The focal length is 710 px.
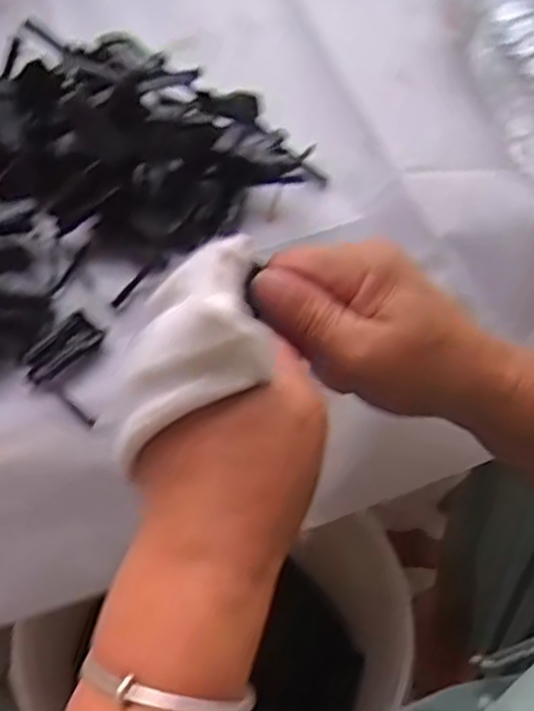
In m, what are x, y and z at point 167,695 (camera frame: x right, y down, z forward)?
(-0.031, 0.105, 0.210)

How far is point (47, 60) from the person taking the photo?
1.497ft

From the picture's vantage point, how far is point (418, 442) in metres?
0.353

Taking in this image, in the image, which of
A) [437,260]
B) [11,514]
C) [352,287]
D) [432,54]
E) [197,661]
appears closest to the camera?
[197,661]

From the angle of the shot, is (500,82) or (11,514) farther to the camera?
(500,82)

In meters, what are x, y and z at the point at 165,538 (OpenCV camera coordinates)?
(-0.034, 0.061, 0.230)

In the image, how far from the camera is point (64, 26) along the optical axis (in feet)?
1.823

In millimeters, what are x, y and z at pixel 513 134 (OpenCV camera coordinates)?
(164, -146, 480)

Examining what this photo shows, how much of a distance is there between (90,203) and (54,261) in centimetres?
3.9

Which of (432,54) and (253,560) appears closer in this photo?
(253,560)

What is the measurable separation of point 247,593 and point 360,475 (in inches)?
5.67

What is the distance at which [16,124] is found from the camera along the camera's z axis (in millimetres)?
440

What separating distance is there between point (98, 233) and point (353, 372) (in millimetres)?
209

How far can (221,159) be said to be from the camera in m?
0.433

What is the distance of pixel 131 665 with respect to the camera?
216 mm

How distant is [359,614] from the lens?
619mm

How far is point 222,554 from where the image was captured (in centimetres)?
22.7

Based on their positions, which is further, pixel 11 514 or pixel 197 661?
pixel 11 514

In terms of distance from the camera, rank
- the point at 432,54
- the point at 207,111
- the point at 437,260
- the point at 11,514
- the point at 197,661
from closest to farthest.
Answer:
the point at 197,661 < the point at 11,514 < the point at 437,260 < the point at 207,111 < the point at 432,54

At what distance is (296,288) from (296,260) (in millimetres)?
13

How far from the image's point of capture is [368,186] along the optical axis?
448 millimetres

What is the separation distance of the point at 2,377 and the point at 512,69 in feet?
1.191

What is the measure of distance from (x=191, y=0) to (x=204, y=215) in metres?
0.234
